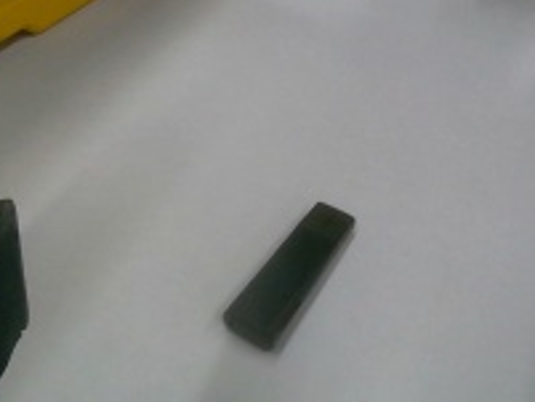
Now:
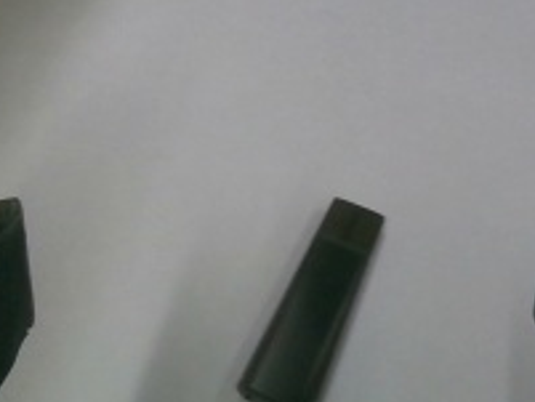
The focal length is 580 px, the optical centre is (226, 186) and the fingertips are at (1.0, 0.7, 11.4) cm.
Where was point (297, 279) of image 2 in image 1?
[280, 249]
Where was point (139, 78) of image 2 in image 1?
[179, 111]
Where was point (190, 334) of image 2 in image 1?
[193, 282]
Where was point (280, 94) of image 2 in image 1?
[286, 131]
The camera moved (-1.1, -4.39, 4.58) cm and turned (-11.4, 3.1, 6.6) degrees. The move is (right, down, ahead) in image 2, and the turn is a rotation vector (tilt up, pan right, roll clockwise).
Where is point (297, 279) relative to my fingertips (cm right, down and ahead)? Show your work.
In image 1: (280, 249)
Lens distortion: small
With the camera's turn undone = (280, 249) rotated by (11.4, -3.1, -6.6) degrees = (249, 129)
Disparity in y = 129 - 279 = -150 px
Pixels from centre = 129 - 186 = -57 px
Depth = (focal length × move down - pixels from centre × move ahead) / disparity = (580 × (-4.39) - (-57) × 4.58) / (-150) = (-2546.2 - (-261.06)) / (-150) = -2285.14 / (-150) = 15.2 cm
Right of the camera = (x - centre x) × depth / focal length = (297 - 226) × 15.2 / 580 = 1.9 cm
Down from the camera = (y - centre y) × depth / focal length = (279 - 186) × 15.2 / 580 = 2.4 cm
From the fingertips = (right, down, depth) - fingertips = (1.9, 2.4, 15.2) - (1.0, 0.7, 11.4) = (0.9, 1.7, 3.8) cm
Between the fingers? no
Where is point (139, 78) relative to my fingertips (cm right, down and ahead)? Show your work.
In image 1: (179, 111)
Lens distortion: small
With the camera's turn undone = (179, 111) rotated by (11.4, -3.1, -6.6) degrees = (129, -4)
Disparity in y = -4 - 78 = -82 px
Pixels from centre = -4 - 186 = -190 px
Depth = (focal length × move down - pixels from centre × move ahead) / disparity = (580 × (-4.39) - (-190) × 4.58) / (-82) = (-2546.2 - (-870.2)) / (-82) = -1676 / (-82) = 20.4 cm
Right of the camera = (x - centre x) × depth / focal length = (139 - 226) × 20.4 / 580 = -3.1 cm
Down from the camera = (y - centre y) × depth / focal length = (78 - 186) × 20.4 / 580 = -3.8 cm
From the fingertips = (right, down, depth) - fingertips = (-3.1, -3.8, 20.4) - (1.0, 0.7, 11.4) = (-4.1, -4.5, 9.0) cm
Between the fingers? no
